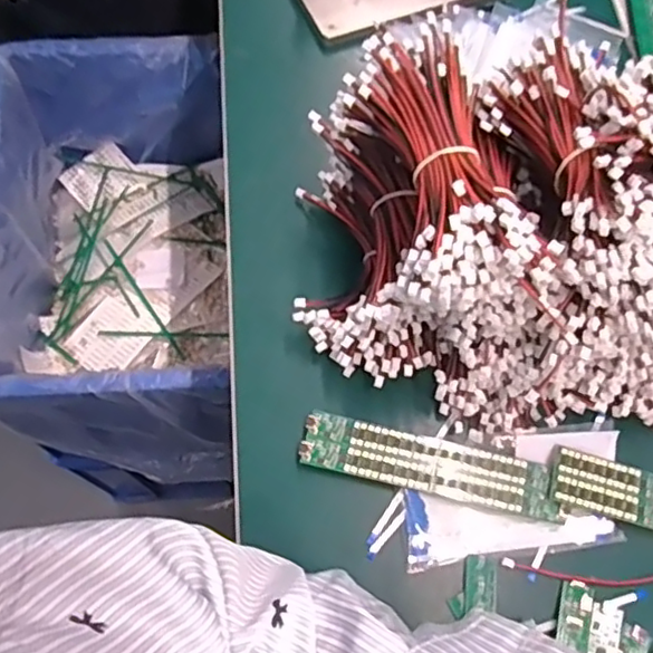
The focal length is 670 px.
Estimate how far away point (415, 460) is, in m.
0.421
